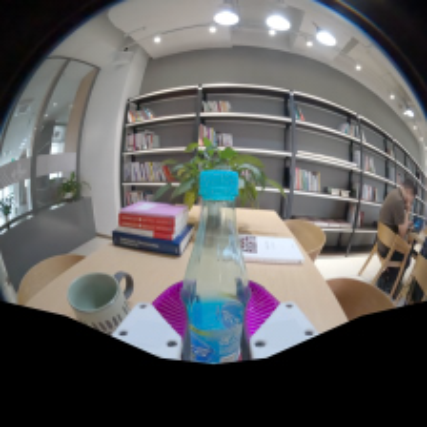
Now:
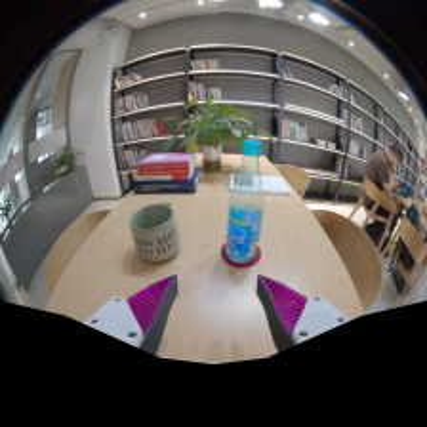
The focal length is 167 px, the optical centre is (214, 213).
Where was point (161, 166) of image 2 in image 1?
[142, 219]
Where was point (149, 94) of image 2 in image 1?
[160, 135]
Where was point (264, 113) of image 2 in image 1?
[275, 162]
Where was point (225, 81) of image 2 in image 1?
[237, 126]
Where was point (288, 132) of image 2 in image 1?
[301, 183]
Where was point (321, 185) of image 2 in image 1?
[333, 238]
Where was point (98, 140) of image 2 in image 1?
[105, 174]
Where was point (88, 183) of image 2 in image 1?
[92, 217]
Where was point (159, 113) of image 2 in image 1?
[168, 157]
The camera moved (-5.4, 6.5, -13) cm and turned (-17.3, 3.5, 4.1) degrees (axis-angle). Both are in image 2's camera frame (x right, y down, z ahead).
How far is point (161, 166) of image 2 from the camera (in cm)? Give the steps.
In image 1: (142, 219)
Lens distortion: too large to triangulate
Depth by eye ≈ 57.3 cm
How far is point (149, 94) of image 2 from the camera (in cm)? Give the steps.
In image 1: (160, 135)
Lens distortion: too large to triangulate
Depth by eye ≈ 172.5 cm
